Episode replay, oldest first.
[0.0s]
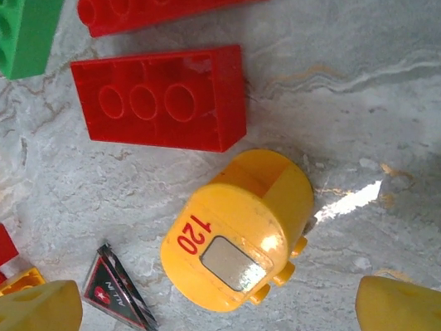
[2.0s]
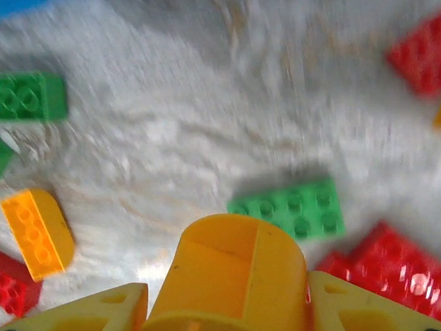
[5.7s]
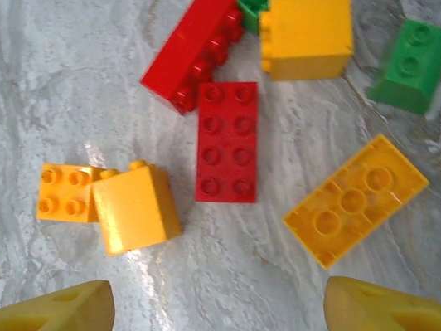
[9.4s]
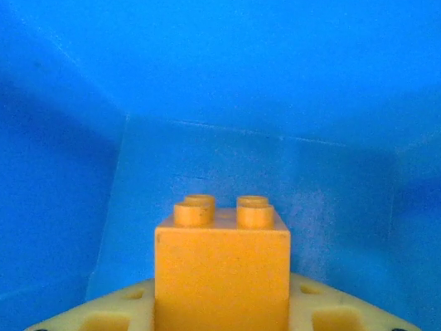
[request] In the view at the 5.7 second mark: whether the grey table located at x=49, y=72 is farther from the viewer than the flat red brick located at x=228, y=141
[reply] yes
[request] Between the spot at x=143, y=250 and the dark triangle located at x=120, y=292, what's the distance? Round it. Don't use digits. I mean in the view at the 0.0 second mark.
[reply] four centimetres
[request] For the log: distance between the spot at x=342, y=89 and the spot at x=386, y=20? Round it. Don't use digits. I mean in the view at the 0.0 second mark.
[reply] two centimetres
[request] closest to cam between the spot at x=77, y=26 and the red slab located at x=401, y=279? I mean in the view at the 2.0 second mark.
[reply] the red slab located at x=401, y=279
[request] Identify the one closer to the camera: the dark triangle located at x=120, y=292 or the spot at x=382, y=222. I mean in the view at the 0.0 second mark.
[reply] the spot at x=382, y=222
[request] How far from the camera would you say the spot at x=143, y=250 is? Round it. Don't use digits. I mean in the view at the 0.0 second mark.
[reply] nineteen centimetres
